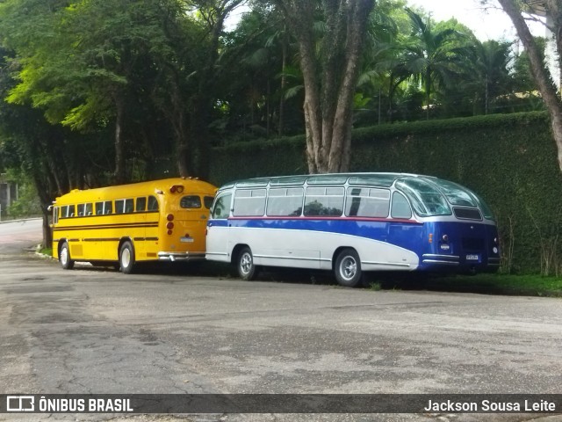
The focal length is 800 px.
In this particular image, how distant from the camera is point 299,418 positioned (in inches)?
237

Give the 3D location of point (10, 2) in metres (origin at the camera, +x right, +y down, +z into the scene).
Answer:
(-9.07, -7.00, 26.80)

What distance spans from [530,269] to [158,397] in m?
14.2

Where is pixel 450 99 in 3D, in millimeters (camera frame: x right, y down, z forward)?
(5857, -3849, 27656)

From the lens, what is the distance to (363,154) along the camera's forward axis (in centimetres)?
2383

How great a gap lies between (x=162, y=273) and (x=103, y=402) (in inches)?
737

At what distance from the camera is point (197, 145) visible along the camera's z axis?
1155 inches

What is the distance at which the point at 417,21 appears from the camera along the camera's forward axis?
1223 inches

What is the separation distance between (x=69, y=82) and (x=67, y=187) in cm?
1654

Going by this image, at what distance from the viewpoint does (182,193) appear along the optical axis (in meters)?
23.5

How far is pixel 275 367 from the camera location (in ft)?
25.6

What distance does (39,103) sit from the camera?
85.9 feet

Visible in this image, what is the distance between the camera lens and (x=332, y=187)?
62.1 ft

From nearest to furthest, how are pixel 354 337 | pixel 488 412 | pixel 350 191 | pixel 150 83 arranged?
pixel 488 412 < pixel 354 337 < pixel 350 191 < pixel 150 83

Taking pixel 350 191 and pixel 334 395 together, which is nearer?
pixel 334 395

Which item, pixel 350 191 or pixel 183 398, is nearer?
pixel 183 398

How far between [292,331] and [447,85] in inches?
809

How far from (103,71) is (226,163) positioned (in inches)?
294

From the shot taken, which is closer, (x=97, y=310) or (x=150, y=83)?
(x=97, y=310)

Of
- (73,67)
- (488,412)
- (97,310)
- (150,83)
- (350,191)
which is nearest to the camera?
(488,412)

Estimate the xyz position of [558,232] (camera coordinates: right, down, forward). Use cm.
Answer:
(638, 49, 1833)

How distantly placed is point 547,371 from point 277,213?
43.8ft

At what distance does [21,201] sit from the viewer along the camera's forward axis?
70312 mm
